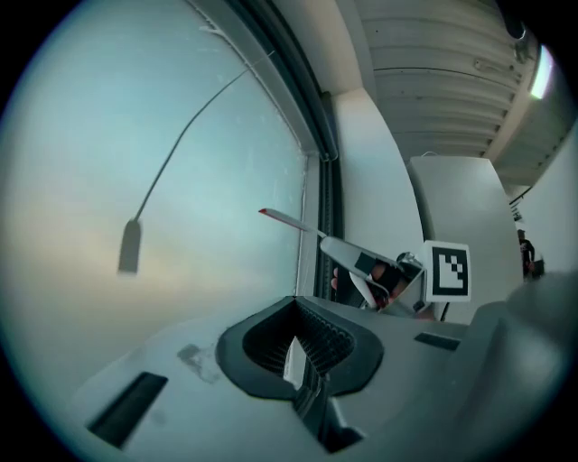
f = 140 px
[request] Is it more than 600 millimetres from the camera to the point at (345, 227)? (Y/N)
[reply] N
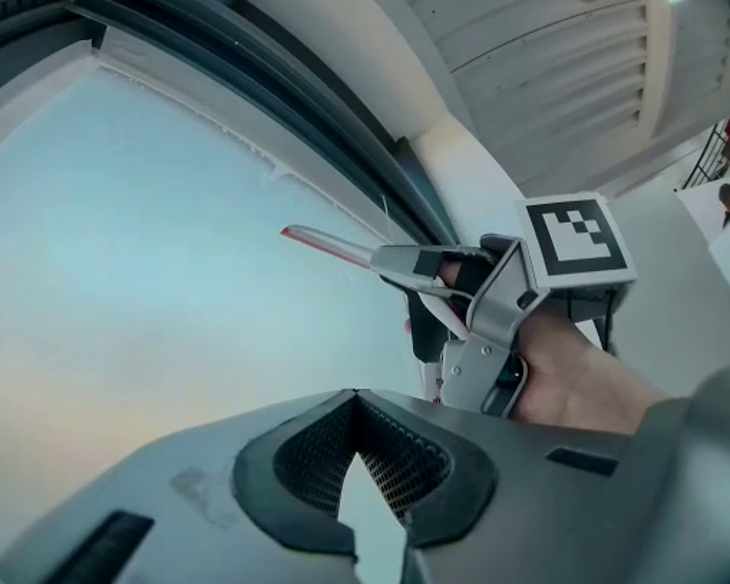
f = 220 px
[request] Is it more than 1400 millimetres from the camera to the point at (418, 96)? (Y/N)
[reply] N
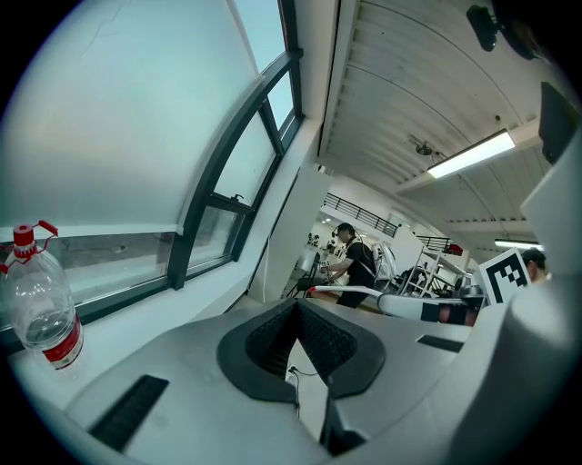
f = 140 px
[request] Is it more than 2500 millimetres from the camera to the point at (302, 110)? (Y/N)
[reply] N
